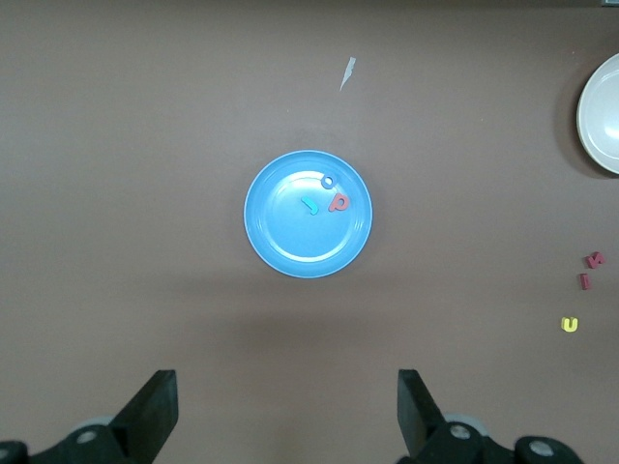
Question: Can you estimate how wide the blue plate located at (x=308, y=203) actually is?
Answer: about 196 mm

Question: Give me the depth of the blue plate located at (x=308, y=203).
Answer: about 590 mm

